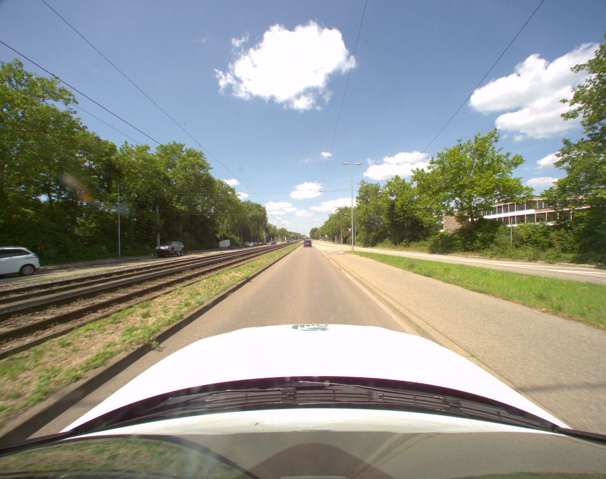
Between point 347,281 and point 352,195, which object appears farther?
point 352,195

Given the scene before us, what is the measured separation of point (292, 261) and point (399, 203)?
20733 mm

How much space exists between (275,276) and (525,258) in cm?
1977

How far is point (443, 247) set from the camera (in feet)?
84.8

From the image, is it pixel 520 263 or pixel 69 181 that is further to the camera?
pixel 69 181

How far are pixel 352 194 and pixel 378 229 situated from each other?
73.5ft

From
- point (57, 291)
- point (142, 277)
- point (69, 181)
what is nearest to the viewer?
point (57, 291)

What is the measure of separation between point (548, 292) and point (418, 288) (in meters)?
2.43

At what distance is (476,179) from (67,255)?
39258 millimetres

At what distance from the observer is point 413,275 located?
7860mm

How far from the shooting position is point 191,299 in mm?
5049

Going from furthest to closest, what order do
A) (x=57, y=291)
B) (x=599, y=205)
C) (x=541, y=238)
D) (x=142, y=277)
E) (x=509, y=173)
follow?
(x=509, y=173) → (x=541, y=238) → (x=599, y=205) → (x=142, y=277) → (x=57, y=291)

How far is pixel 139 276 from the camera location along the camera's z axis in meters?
9.53

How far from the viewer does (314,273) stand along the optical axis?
33.3 feet

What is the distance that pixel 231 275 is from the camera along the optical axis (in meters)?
8.42

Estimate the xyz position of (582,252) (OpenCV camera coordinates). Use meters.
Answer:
(18.14, 0.93, 14.95)

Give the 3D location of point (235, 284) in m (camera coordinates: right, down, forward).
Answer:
(-2.25, 1.44, 7.13)

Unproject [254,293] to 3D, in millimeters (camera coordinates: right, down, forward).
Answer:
(-1537, 1579, 6610)

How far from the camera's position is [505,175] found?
1984 cm

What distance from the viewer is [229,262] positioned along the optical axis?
16908 mm

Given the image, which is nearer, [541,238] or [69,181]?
[541,238]

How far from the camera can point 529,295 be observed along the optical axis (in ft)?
14.4

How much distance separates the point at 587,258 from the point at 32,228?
40095 millimetres
